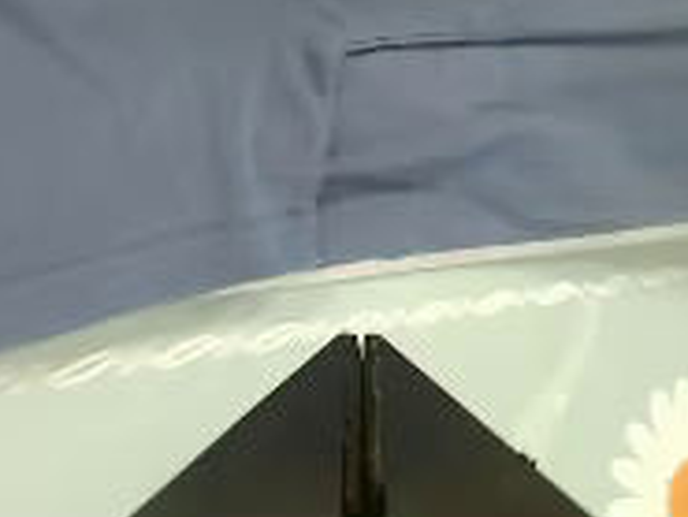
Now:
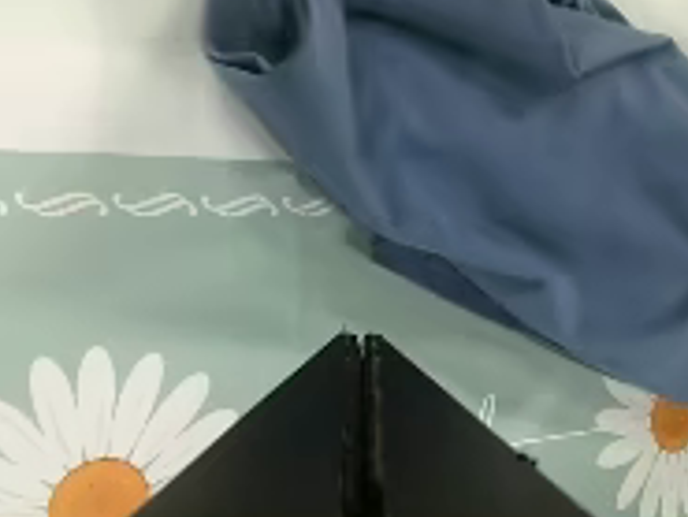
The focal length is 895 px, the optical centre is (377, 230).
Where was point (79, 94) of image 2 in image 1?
out of view
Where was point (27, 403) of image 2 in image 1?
out of view
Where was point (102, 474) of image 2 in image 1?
out of view
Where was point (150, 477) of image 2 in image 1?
out of view
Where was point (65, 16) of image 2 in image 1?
out of view
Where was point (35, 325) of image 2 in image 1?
out of view
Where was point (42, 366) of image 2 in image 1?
out of view
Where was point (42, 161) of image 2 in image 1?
out of view
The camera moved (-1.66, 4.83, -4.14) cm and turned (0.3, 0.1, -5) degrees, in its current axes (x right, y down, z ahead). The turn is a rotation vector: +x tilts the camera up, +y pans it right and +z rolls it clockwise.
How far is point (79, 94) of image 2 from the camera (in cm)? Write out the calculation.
In image 1: out of view, so can't triangulate
Depth ≈ 32.4 cm
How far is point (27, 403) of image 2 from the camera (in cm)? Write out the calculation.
In image 1: out of view, so can't triangulate
Depth ≈ 31.5 cm
